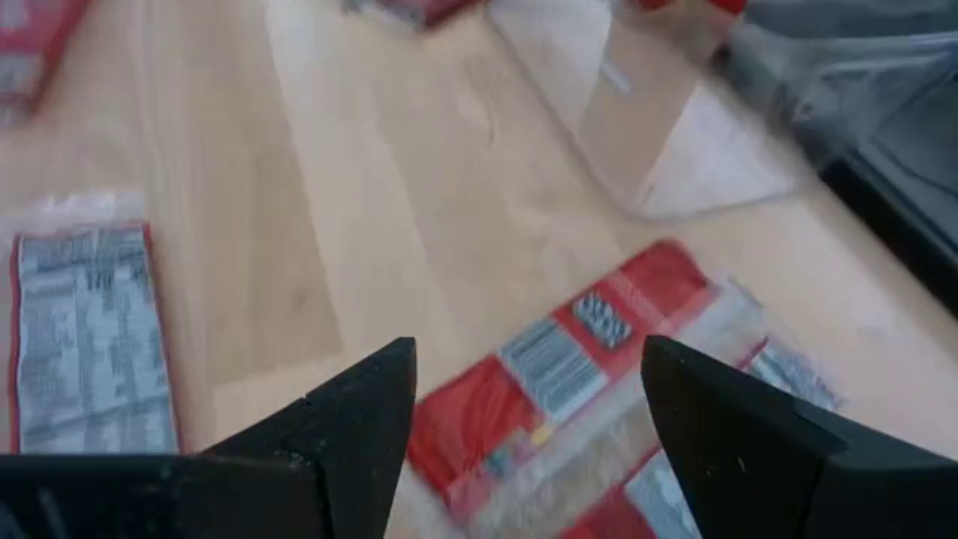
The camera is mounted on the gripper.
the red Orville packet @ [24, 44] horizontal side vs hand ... left
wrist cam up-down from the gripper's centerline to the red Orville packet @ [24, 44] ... up by 78 mm
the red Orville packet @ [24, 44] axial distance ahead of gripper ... 166 mm
